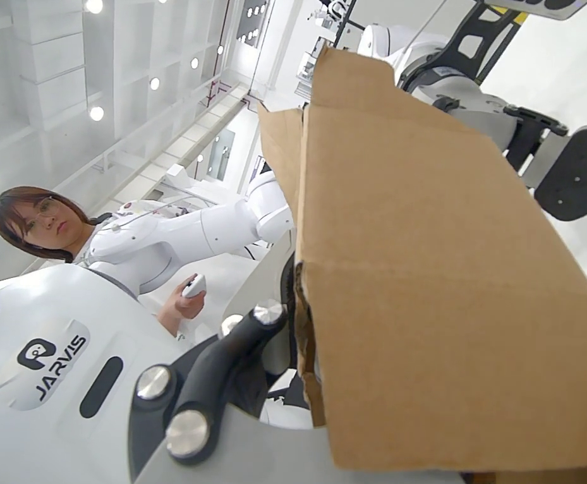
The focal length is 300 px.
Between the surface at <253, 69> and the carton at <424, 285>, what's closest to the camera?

the carton at <424, 285>

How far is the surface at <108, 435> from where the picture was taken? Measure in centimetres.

34.9 cm

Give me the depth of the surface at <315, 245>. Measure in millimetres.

73 mm

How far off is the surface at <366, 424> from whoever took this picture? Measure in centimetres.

5.5 cm

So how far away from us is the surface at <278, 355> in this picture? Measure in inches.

3.3 in

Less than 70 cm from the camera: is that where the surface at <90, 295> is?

yes

